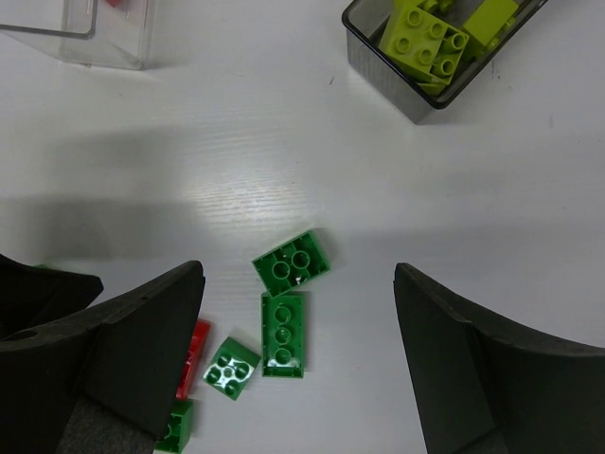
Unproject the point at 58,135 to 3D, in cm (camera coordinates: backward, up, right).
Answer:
(-30.0, 7.4, -19.6)

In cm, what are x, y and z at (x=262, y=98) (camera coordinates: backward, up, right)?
(-28.0, 9.7, -3.0)

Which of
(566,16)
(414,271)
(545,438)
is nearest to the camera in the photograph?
(545,438)

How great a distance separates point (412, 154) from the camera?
0.271 metres

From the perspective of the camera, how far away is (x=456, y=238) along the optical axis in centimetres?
27.1

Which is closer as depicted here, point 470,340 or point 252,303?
point 470,340

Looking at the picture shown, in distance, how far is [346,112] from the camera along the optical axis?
0.900ft

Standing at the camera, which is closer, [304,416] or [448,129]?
[448,129]

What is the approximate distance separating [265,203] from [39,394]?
8.94 inches

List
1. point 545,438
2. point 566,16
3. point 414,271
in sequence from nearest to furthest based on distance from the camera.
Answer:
point 545,438 < point 414,271 < point 566,16

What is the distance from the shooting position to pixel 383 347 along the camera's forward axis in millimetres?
282

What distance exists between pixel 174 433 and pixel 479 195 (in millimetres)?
290

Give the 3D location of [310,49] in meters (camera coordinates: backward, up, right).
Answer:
(-0.274, 0.132, 0.006)

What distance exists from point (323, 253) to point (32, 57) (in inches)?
11.00

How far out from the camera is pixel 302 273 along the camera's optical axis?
0.269 meters

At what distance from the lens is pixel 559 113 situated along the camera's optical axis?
0.846 ft

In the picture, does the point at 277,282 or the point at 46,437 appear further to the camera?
the point at 277,282

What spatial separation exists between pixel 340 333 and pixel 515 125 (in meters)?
0.200

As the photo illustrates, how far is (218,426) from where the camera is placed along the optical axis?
301mm

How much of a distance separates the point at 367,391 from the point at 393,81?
0.225 meters

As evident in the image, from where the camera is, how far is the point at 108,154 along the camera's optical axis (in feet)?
0.972

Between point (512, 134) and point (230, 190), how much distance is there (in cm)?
21.2

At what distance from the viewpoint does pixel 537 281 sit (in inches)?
10.50
